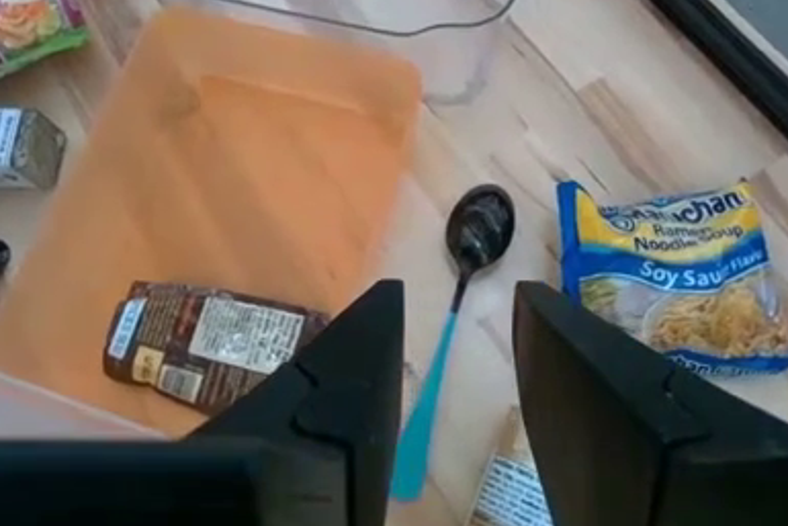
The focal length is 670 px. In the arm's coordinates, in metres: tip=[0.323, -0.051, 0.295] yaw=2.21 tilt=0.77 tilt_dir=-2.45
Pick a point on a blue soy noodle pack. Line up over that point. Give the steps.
Blue soy noodle pack: at (680, 277)
Spot straight below the gripper: (437, 432)
Offset right in the image: about 0.138 m
Offset up in the image: about 0.080 m
Image right, in the arm's axes = (cos(yaw), sin(yaw)) = (cos(2.21), sin(2.21)) = (-0.597, 0.803)
Image up, in the arm's axes = (-sin(yaw), cos(yaw)) = (-0.803, -0.597)
Move = offset right * image right + offset up * image up = 0.138 * (-0.597, 0.803) + 0.080 * (-0.803, -0.597) = (-0.147, 0.063) m
Target = tip + move = (0.323, -0.051) + (-0.147, 0.063) = (0.176, 0.012) m
Distance to move = sqrt((-0.147)^2 + 0.063^2) = 0.160 m
Lined up before moving (within 0.02 m)? 0.160 >= 0.02, so no
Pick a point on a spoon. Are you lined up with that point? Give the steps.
Spoon: at (463, 263)
Spot straight below the gripper: (437, 432)
Offset right in the image: about 0.018 m
Offset up in the image: about 0.099 m
Image right, in the arm's axes = (cos(yaw), sin(yaw)) = (cos(2.21), sin(2.21)) = (-0.597, 0.803)
Image up, in the arm's axes = (-sin(yaw), cos(yaw)) = (-0.803, -0.597)
Move = offset right * image right + offset up * image up = 0.018 * (-0.597, 0.803) + 0.099 * (-0.803, -0.597) = (-0.090, -0.045) m
Target = tip + move = (0.323, -0.051) + (-0.090, -0.045) = (0.233, -0.096) m
Distance to move = sqrt((-0.090)^2 + (-0.045)^2) = 0.101 m
Lined up (within 0.02 m)? 0.101 >= 0.02, so no
